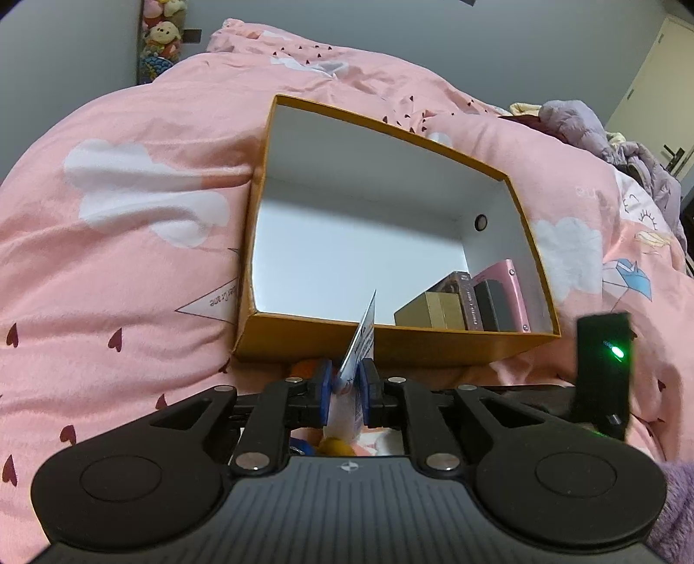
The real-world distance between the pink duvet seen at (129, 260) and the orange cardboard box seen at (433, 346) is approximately 9.1 inches.
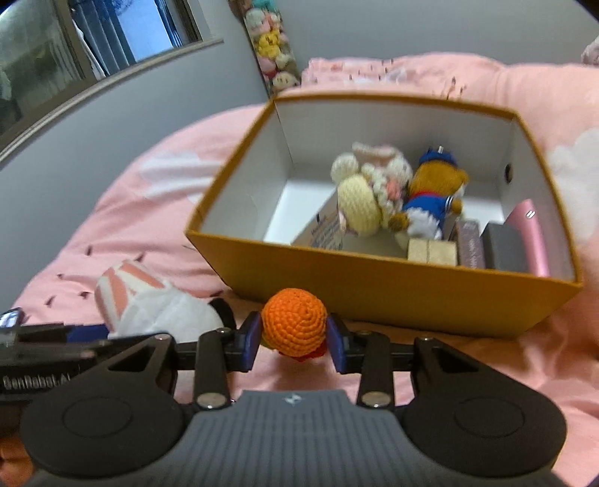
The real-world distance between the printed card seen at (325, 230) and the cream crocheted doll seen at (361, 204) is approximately 2.4 inches.
